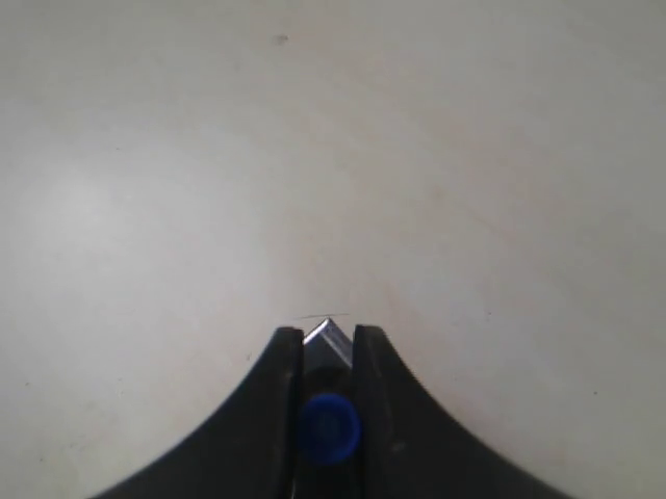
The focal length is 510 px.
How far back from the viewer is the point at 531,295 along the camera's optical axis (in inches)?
9.25

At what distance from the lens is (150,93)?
0.298m

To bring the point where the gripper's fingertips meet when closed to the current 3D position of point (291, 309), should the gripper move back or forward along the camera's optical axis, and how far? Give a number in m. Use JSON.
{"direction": "forward", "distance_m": 0.117}

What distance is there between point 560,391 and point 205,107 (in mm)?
229

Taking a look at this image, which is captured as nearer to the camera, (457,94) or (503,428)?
(503,428)

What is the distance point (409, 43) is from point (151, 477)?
11.40 inches

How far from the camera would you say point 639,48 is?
0.296m

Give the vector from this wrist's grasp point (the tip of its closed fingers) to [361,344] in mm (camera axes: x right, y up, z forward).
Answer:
(7, 8, -14)

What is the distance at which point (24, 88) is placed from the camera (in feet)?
0.995

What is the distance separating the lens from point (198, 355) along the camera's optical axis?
0.229 m

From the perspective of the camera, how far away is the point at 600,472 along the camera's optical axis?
0.665 ft

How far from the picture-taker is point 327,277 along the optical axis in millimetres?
243

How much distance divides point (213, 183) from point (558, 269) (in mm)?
175

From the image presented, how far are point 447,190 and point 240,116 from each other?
0.121m

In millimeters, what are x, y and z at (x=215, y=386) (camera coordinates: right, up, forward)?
(-50, -69, 223)

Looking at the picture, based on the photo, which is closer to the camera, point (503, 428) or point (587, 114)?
point (503, 428)

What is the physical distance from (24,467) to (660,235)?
29.9 centimetres

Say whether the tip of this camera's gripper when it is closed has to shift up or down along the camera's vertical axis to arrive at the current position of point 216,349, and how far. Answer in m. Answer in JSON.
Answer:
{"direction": "down", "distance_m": 0.023}

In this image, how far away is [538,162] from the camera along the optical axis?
0.872ft

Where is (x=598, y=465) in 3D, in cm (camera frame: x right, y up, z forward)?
(10.5, -9.4, 20.4)

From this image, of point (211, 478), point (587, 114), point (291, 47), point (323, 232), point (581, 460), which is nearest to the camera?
point (211, 478)

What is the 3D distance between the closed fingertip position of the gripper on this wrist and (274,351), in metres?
0.023

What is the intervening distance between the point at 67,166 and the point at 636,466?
300 millimetres

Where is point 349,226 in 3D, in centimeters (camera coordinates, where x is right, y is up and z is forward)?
(0.9, 0.1, 25.5)

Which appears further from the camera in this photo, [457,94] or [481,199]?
[457,94]

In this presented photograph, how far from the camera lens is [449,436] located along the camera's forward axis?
7.5 centimetres

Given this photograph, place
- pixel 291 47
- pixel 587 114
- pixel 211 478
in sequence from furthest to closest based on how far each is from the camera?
pixel 291 47 > pixel 587 114 > pixel 211 478
